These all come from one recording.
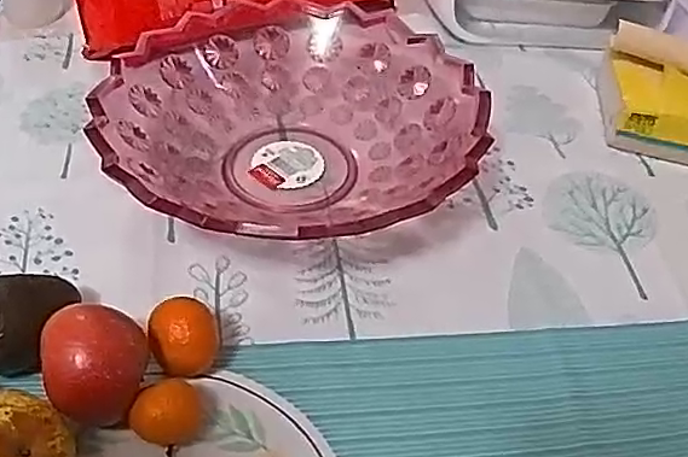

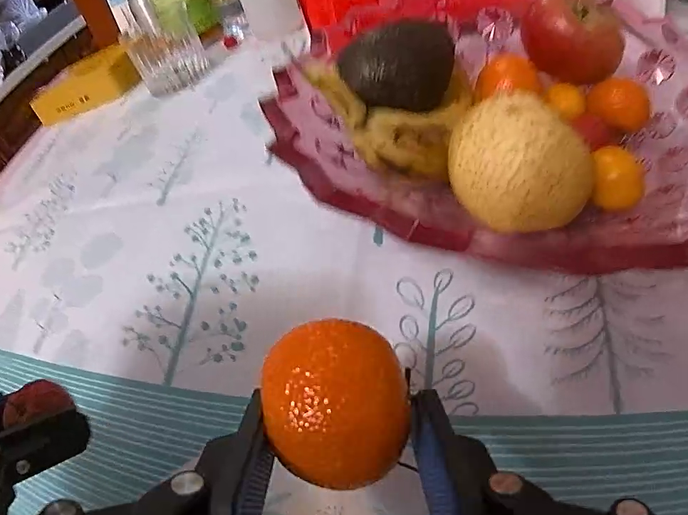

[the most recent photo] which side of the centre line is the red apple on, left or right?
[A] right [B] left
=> A
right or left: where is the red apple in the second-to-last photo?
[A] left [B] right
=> A
